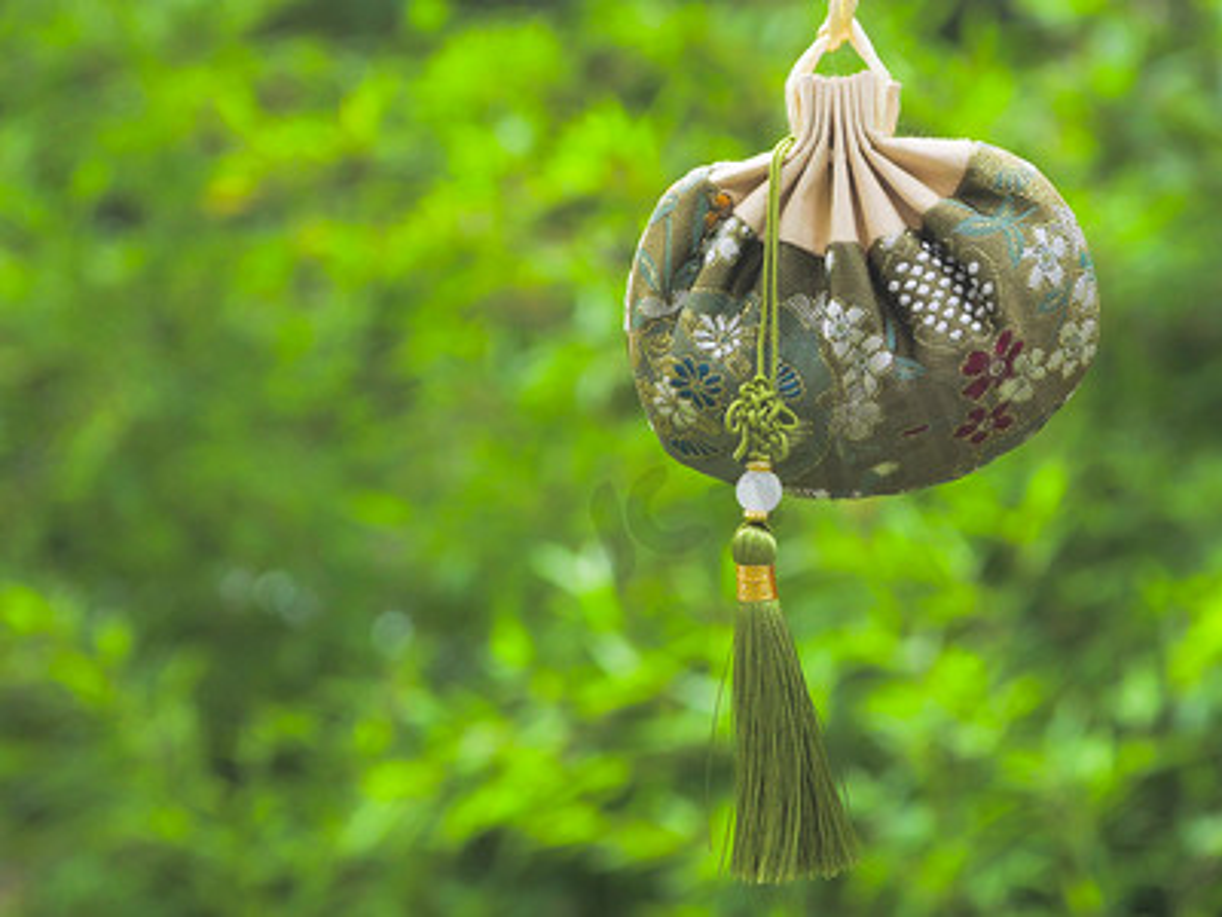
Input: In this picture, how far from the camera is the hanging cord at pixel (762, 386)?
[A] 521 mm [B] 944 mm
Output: [A] 521 mm
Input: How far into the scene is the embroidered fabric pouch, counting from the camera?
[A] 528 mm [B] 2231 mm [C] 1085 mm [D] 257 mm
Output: [A] 528 mm
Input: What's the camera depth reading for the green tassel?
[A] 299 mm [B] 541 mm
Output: [B] 541 mm
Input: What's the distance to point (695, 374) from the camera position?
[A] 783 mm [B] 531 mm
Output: [B] 531 mm
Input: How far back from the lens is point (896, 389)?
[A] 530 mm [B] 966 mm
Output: [A] 530 mm
